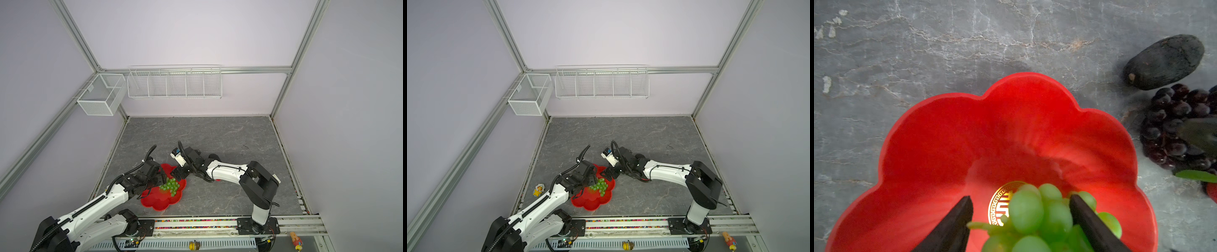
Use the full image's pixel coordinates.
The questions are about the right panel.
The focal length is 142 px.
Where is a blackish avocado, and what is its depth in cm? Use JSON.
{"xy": [1165, 62], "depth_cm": 15.8}
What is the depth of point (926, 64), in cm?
15.2
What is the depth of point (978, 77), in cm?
16.2
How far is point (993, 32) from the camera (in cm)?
16.8
